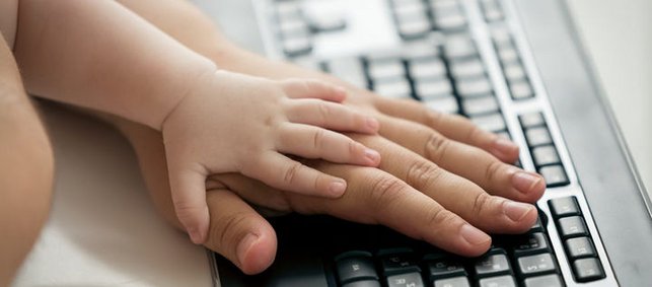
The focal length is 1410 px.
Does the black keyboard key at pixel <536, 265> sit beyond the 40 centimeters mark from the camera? Yes.
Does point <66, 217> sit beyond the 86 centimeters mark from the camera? No.
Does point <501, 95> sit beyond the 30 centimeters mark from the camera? Yes.
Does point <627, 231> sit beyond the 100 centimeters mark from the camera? No.
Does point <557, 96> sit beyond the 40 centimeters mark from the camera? Yes.
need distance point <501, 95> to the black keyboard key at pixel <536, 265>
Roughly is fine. About 12 centimeters.
